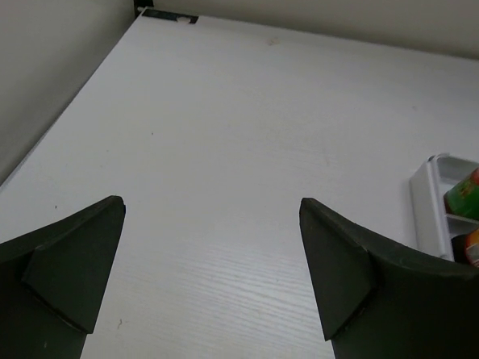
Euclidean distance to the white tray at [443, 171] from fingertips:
0.358 m
